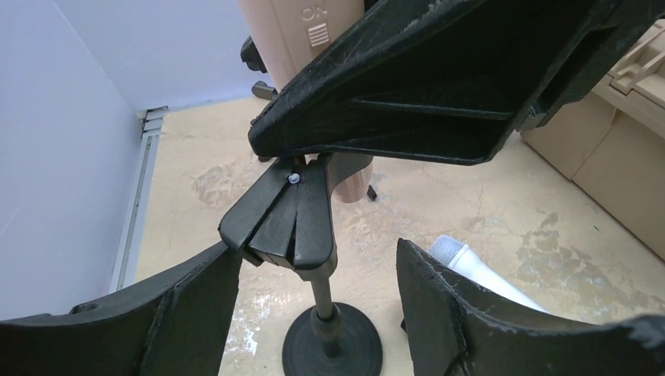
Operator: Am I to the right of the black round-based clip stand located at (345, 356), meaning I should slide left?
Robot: no
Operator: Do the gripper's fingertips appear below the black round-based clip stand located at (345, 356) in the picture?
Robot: no
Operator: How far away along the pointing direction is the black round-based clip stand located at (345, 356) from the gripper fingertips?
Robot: around 1 inch
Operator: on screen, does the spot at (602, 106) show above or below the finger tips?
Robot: above
